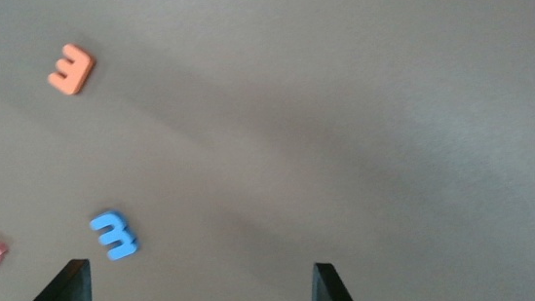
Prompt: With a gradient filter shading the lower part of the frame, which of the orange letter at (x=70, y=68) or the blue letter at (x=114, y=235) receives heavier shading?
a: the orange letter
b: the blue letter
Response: b

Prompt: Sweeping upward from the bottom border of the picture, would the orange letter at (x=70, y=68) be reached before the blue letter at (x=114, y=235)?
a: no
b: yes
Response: a

